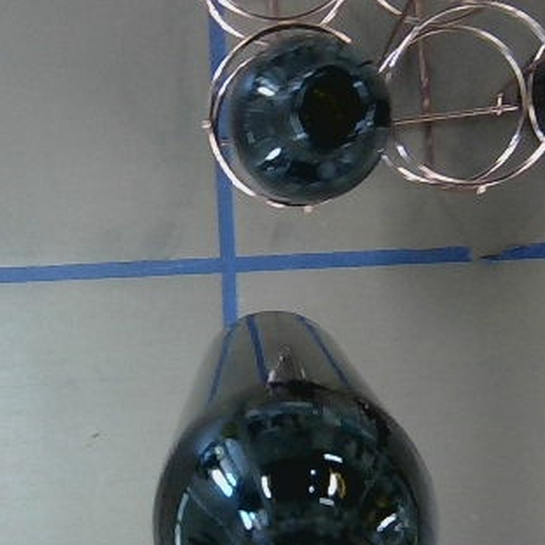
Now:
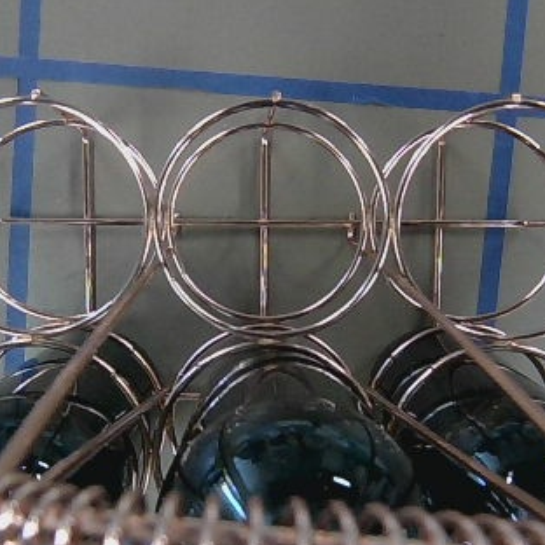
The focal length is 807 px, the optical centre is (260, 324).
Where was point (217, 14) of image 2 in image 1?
out of view
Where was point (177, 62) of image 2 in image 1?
out of view
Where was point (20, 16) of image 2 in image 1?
out of view
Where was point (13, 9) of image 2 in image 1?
out of view
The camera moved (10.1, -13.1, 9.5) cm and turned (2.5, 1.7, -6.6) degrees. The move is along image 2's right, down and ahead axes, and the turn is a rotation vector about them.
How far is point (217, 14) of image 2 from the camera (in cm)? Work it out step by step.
In image 1: out of view, so can't triangulate
Depth ≈ 39.3 cm
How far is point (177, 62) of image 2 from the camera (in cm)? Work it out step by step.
In image 1: out of view, so can't triangulate
Depth ≈ 39.6 cm
